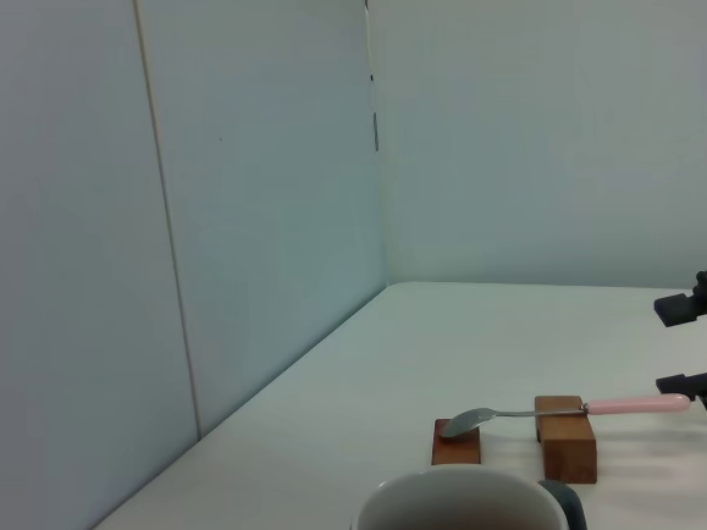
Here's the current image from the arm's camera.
How far off is the surface at <50, 390> from whoever took this picture?
The camera is 16.4 in from the surface at <50, 390>.
distance the surface at <0, 414> and the surface at <282, 18>
About 16.4 in, straight-line.
Compute the depth of the surface at <3, 196> in camera coordinates.
I'd say 15.2 in.
